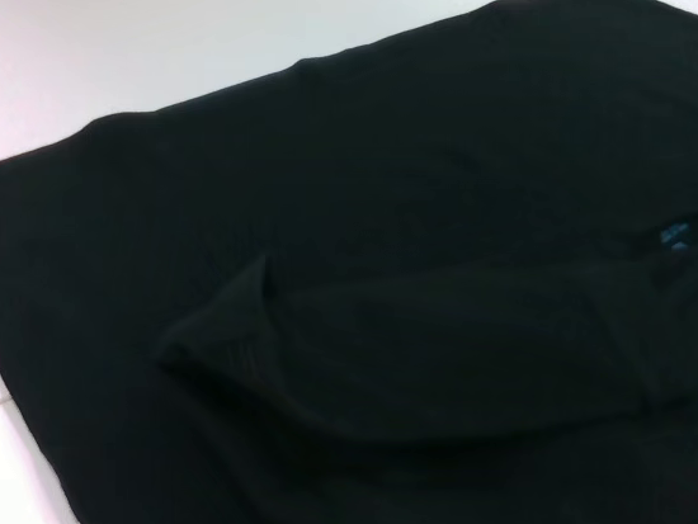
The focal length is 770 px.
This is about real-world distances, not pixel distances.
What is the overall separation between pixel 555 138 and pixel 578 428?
0.681 ft

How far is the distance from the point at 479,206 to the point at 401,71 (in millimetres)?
148

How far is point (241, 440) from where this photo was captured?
275mm

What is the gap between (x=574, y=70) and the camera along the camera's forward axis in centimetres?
50.5

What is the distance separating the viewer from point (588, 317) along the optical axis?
319mm

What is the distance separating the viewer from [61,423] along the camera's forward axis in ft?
0.940

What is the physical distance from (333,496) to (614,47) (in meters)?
0.396

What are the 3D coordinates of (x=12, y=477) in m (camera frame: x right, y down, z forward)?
(-0.117, 0.075, 0.269)

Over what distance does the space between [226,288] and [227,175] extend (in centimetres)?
9.7

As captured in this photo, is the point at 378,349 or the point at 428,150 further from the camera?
the point at 428,150

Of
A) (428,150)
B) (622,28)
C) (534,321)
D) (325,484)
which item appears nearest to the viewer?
(325,484)

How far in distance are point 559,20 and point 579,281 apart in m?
0.296

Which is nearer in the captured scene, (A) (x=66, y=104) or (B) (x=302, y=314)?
(B) (x=302, y=314)

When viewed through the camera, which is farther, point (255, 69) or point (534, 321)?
point (255, 69)

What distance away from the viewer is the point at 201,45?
21.60 inches

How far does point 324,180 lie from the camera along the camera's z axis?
41.6cm

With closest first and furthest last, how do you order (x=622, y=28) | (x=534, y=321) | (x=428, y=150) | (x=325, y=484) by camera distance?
1. (x=325, y=484)
2. (x=534, y=321)
3. (x=428, y=150)
4. (x=622, y=28)

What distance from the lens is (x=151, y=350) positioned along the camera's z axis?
31.5 centimetres

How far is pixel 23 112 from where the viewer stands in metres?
0.476

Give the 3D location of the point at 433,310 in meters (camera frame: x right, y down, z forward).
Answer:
(0.035, 0.020, 0.322)

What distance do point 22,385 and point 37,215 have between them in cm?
12.1

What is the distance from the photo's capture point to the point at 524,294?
328 mm

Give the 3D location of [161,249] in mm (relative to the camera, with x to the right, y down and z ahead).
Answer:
(-90, -6, 371)
